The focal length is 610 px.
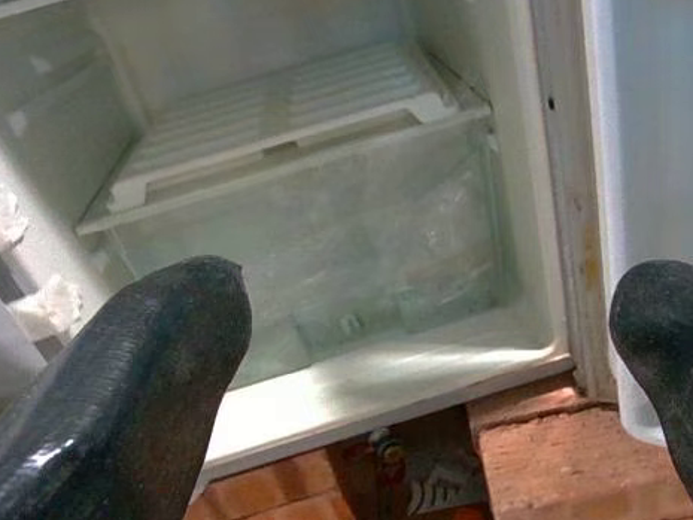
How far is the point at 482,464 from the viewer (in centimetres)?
55.8

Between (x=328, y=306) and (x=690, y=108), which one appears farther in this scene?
(x=328, y=306)

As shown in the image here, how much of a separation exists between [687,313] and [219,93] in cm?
68.8

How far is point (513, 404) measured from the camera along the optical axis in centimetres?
59.0

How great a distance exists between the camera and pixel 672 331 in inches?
3.13

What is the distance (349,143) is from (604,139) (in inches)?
9.96

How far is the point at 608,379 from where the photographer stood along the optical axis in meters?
0.509

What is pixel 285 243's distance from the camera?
572 mm

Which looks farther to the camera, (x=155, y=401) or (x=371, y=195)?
(x=371, y=195)

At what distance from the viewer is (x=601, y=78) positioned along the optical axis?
295 mm

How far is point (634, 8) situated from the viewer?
0.908 ft

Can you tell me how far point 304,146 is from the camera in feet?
1.721

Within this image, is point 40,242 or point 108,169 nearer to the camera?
point 40,242

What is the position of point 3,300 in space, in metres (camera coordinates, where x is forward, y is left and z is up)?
(0.469, 0.252, -0.029)

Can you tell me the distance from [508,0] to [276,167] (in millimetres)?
232

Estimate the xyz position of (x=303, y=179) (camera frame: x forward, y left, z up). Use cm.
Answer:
(53.9, 3.8, 7.1)

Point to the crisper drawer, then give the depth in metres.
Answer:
[322, 257], 0.585 metres

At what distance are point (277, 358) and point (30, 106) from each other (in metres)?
0.319
